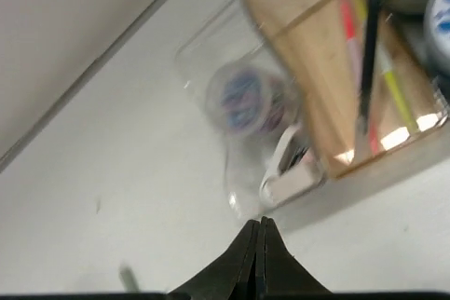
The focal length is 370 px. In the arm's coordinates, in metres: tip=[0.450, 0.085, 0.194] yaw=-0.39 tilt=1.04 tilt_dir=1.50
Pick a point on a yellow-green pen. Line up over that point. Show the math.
Yellow-green pen: pixel (398, 100)
Going straight down, the gripper lands at: (366, 218)
Gap right in the picture ≈ 0.029 m
Gap up in the picture ≈ 0.090 m
Picture right, in the arm's axes = (cos(yaw), sin(yaw)) = (cos(-0.39), sin(-0.39)) = (0.925, -0.380)
Picture up, in the arm's axes = (-sin(yaw), cos(yaw)) = (0.380, 0.925)
Move = gap right · picture right + gap up · picture up = 0.029 · (0.925, -0.380) + 0.090 · (0.380, 0.925) = (0.061, 0.072) m
New position = tip + move = (0.450, 0.085) + (0.061, 0.072) = (0.511, 0.157) m
Length of the move = √(0.061² + 0.072²) = 0.094 m
Lined up before moving (within 0.02 m)? 0.094 ≥ 0.02, so no
